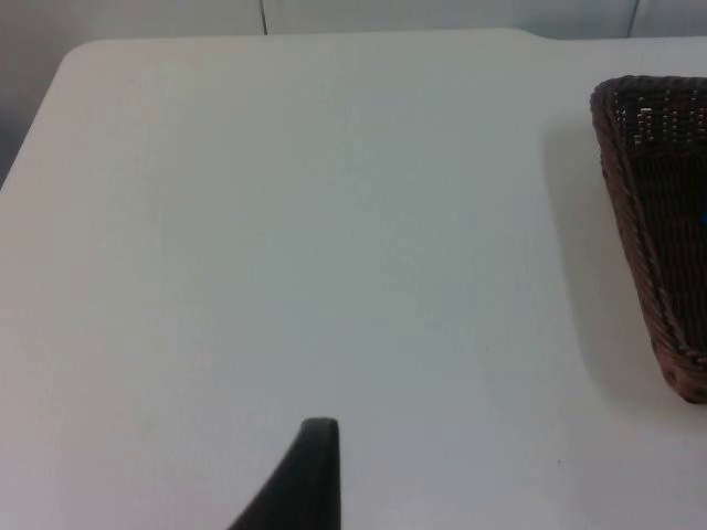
farther object (the spot at pixel <354, 505> | the spot at pixel <266, 497>) - the spot at pixel <354, 505>
z offset the spot at pixel <126, 99> from the spot at pixel <160, 250> - 0.131 meters
viewer distance to the spot at pixel <206, 215> - 0.564 meters
the spot at pixel <371, 89> distance from lens - 0.674 meters
the spot at pixel <136, 220> range from camera - 0.561 meters
the spot at pixel <354, 505> to the spot at pixel <266, 497> straight line - 0.302 meters
the spot at pixel <160, 250>–the spot at pixel <136, 220> distance - 0.042 meters
